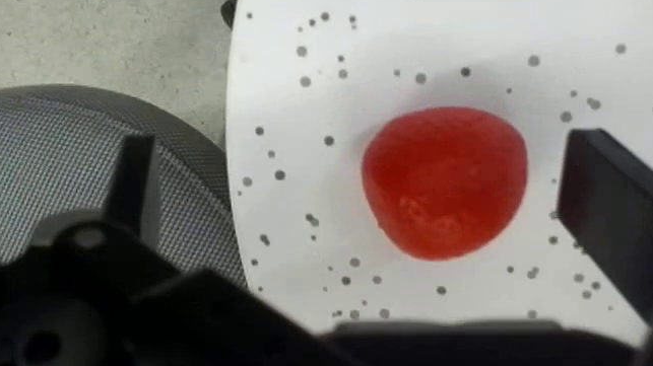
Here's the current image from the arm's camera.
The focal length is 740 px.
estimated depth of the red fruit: 20.0cm
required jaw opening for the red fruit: 4.4cm
